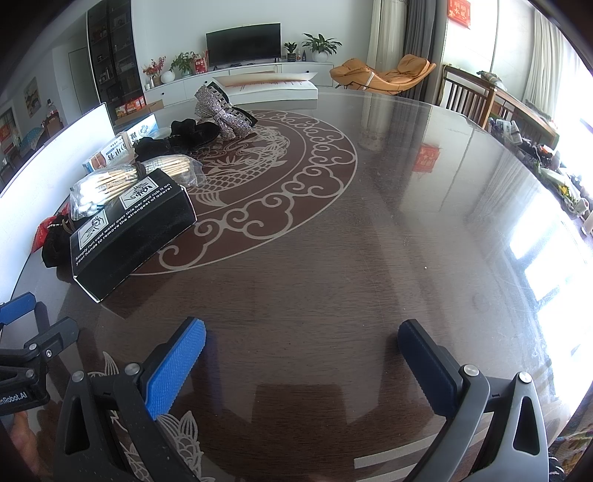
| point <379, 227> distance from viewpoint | 17 cm |
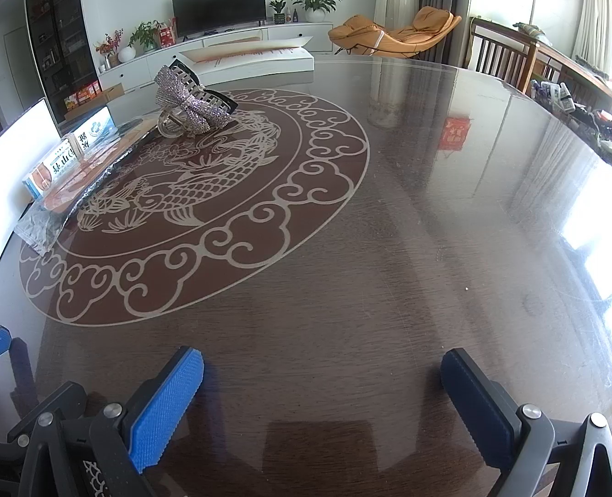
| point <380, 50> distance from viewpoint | 154 cm |
